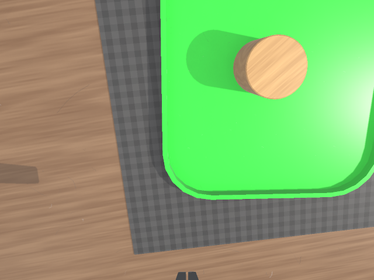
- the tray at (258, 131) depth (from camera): 216 mm.
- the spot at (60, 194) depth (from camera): 223 mm.
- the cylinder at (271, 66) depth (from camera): 171 mm.
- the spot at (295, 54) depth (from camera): 171 mm.
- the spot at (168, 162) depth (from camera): 212 mm.
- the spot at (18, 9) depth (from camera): 191 mm.
